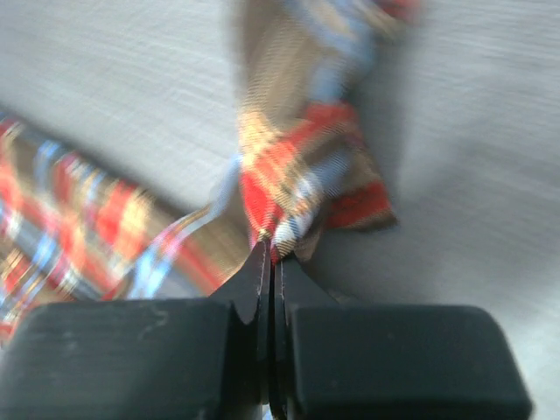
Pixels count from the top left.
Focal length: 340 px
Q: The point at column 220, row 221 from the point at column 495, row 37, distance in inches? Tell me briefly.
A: Somewhere around 6.7 inches.
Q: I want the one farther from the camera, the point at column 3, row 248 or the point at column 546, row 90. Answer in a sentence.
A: The point at column 3, row 248 is further.
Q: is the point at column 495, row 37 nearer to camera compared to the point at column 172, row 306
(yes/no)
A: no
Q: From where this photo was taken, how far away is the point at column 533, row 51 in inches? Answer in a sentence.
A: The depth is 5.5 inches.
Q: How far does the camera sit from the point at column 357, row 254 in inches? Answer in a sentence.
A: It's about 7.5 inches away.
